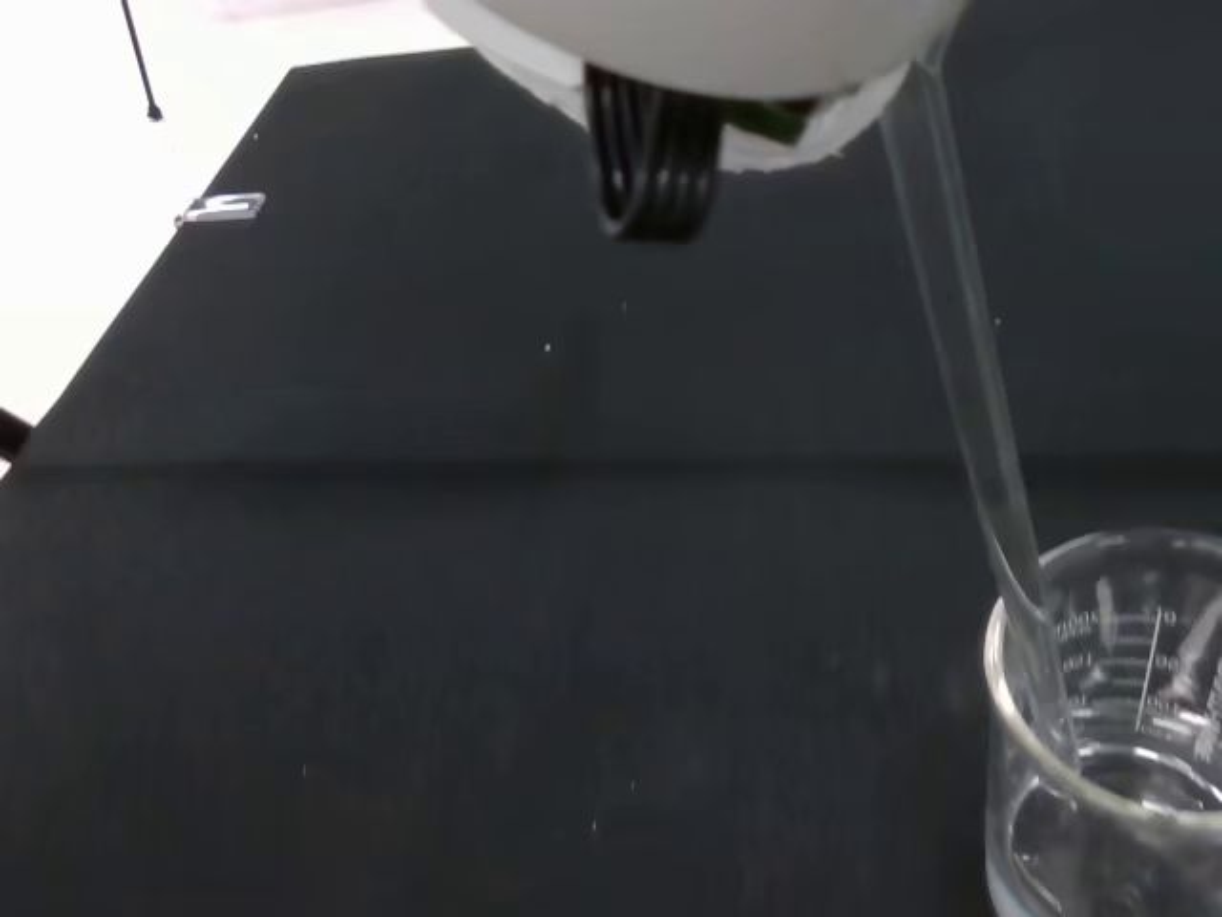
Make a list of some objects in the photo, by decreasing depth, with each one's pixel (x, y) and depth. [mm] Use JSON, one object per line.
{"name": "silver metal clip", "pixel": [235, 207], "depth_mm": 615}
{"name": "clear glass beaker", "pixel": [1137, 831], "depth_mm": 216}

